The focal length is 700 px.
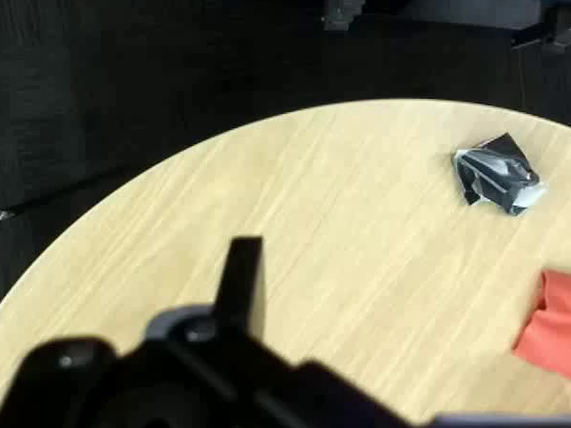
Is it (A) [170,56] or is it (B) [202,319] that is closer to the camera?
(B) [202,319]

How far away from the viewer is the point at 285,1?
1.298 meters

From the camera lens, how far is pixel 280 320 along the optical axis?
0.652 m

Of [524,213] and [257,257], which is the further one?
[524,213]

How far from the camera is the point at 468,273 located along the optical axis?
0.650 metres

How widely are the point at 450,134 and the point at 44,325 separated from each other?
0.406 m

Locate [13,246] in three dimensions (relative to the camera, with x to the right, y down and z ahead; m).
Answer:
(-0.516, 0.060, 1.358)

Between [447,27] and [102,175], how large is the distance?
719 millimetres

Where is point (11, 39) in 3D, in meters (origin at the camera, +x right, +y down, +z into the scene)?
(-0.508, -0.327, 1.311)

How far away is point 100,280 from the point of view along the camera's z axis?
63.8cm

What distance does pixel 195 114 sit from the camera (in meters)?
1.337

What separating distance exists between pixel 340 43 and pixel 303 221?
2.504ft

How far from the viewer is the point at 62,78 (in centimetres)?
132.5

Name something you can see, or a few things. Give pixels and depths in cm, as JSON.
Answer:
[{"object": "crumpled black wrapper", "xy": [499, 175], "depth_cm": 60.1}]

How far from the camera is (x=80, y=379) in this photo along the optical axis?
10.5 centimetres

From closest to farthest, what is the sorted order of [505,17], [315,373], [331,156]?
[315,373] < [331,156] < [505,17]

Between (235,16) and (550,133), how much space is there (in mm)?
816

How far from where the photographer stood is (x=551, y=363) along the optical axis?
2.130 feet
